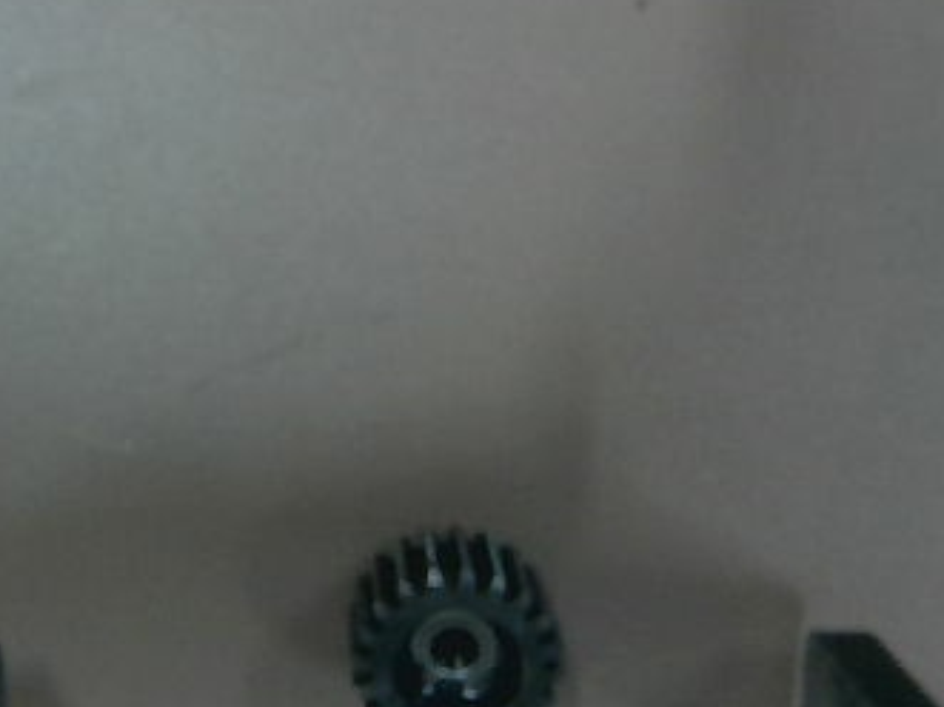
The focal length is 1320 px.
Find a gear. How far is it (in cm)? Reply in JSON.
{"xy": [452, 631], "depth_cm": 13.9}
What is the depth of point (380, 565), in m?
0.14
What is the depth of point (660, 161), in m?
0.14
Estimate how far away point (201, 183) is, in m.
0.14
